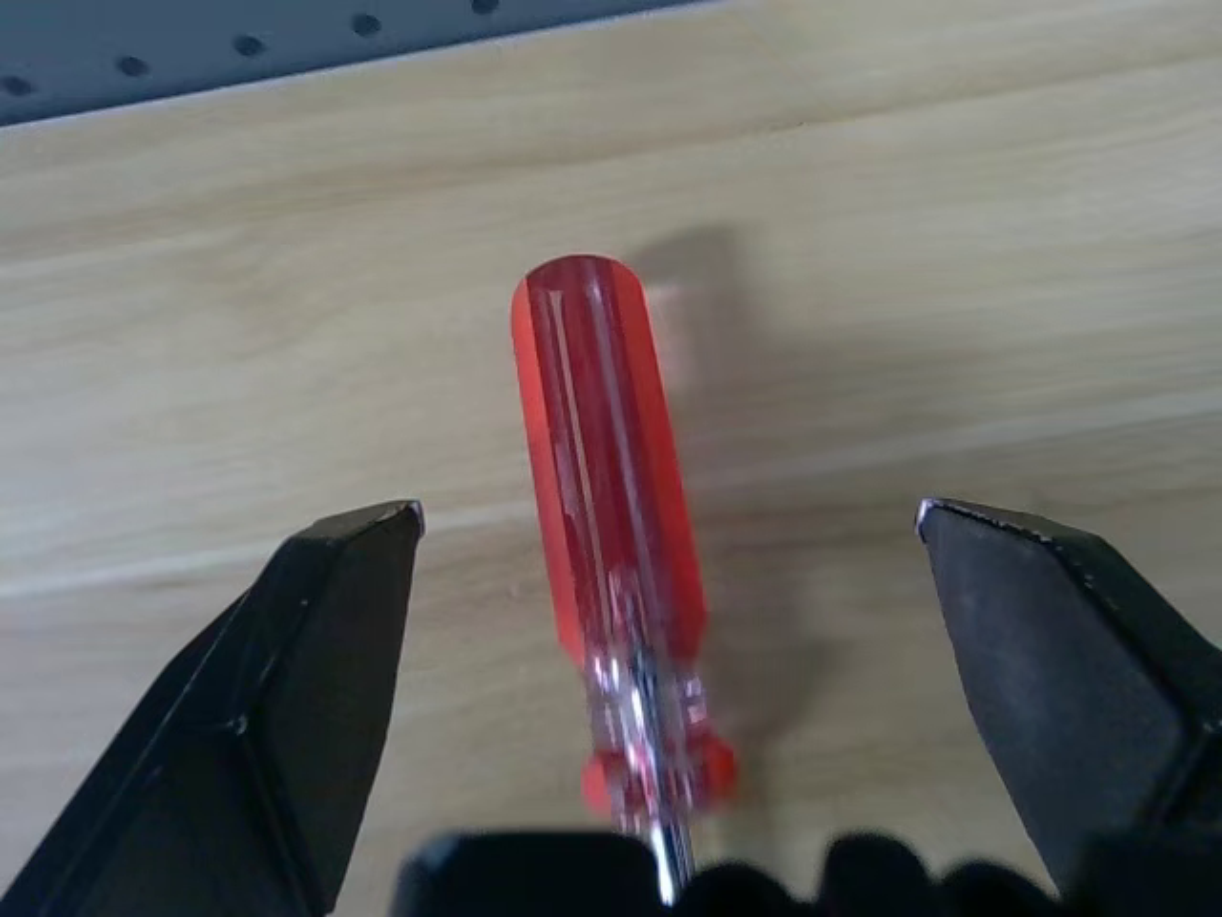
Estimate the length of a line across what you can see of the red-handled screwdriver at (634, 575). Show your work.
Physical size ≈ 2.4 cm
Opposite edges: (550, 590), (698, 565)
Size in pixels = √((698 − 550)² + (590 − 565)²) = 150 px
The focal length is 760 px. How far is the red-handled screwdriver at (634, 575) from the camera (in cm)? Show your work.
Depth = focal length × physical size / size in pixels = 760 × 2.4 / 150 = 12.2 cm
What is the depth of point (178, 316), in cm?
14.7
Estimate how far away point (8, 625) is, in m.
0.133
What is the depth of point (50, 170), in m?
0.157
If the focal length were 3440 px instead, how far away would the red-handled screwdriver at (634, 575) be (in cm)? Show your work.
Depth = focal length × physical size / size in pixels = 3440 × 2.4 / 150 = 55.0 cm
